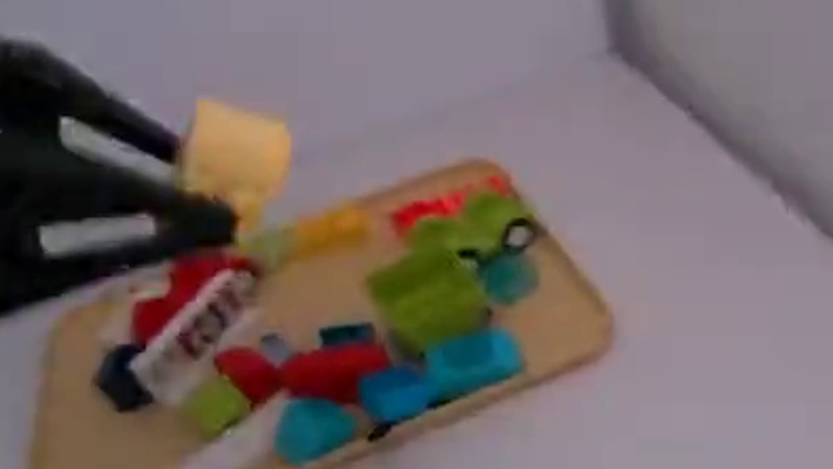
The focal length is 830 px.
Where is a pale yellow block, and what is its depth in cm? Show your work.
Location: (235, 151)
Opposite edges: (182, 150), (281, 182)
Span in pixels = √((281 − 182)² + (182 − 150)²) = 104 px
Real span ≈ 3.3 cm
Depth = focal length × real span ÷ span in pixels = 830 × 3.3 ÷ 104 = 26.3 cm
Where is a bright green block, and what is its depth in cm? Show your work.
Location: (218, 404)
Opposite edges: (197, 427), (236, 388)
Span in pixels = √((236 − 197)² + (427 − 388)²) = 55 px
Real span ≈ 3.3 cm
Depth = focal length × real span ÷ span in pixels = 830 × 3.3 ÷ 55 = 49.8 cm
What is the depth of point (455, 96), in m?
0.835
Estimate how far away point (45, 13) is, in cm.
66.9
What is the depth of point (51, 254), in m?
0.265
